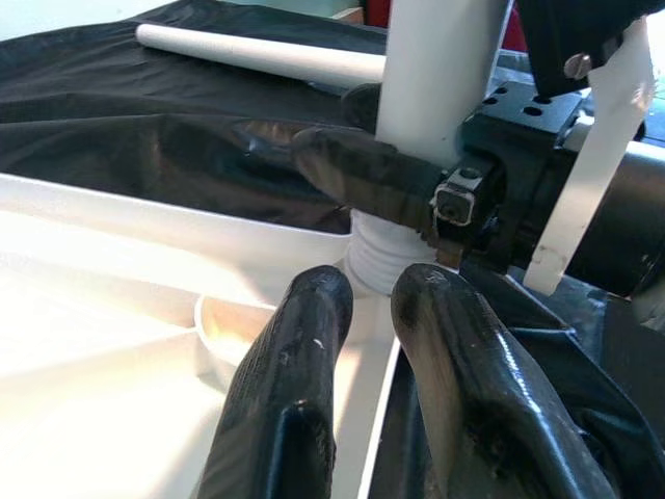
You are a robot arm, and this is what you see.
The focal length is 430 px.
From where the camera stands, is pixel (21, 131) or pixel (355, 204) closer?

pixel (355, 204)

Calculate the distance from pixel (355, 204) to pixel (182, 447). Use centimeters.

11.3

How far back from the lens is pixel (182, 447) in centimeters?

15.8

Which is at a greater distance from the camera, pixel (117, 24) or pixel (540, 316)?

pixel (117, 24)

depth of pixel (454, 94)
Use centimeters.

14.0

